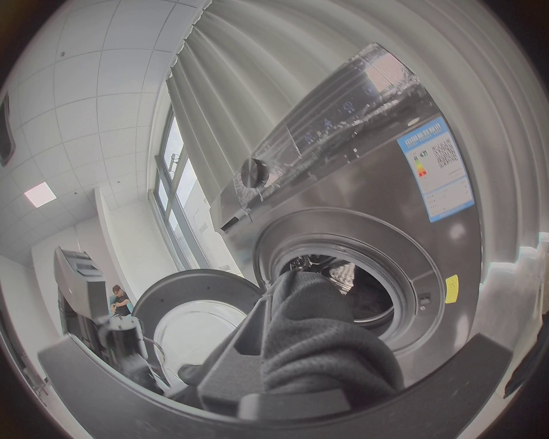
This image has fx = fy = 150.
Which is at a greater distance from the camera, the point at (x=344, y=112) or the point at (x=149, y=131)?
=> The point at (x=149, y=131)
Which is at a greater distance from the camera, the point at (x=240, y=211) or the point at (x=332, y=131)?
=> The point at (x=240, y=211)
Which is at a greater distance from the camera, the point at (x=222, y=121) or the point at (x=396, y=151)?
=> The point at (x=222, y=121)
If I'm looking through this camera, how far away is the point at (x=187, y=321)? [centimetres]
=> ~30.3 cm
